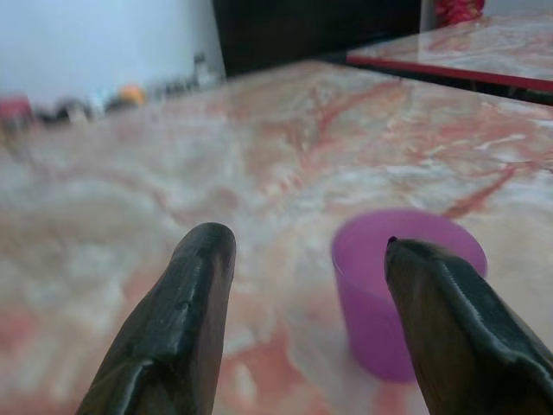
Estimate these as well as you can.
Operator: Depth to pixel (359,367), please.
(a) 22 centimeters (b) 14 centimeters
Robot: a
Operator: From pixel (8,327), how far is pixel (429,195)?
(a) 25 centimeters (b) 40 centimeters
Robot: b
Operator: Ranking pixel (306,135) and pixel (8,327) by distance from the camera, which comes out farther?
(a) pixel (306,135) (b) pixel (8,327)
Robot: a
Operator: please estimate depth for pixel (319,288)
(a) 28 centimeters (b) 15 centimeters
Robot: a
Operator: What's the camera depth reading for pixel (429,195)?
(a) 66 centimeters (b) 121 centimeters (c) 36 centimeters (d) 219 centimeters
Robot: c
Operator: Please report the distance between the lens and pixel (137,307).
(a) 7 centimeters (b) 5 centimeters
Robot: a
